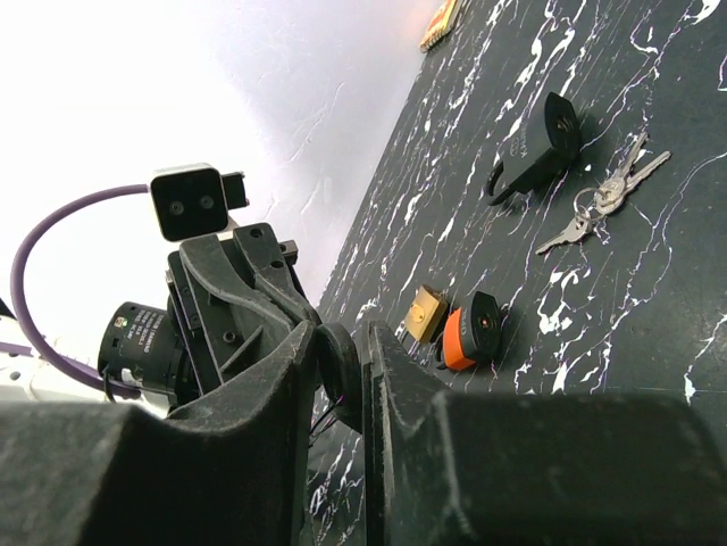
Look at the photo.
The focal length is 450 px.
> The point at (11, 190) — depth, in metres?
about 0.695 m
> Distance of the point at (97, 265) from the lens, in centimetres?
about 75.0 cm
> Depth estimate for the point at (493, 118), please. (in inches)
about 17.1 in
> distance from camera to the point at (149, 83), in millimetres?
about 711 mm
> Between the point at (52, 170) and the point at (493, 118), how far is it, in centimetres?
about 67.6 cm
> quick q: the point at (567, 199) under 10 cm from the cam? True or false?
false
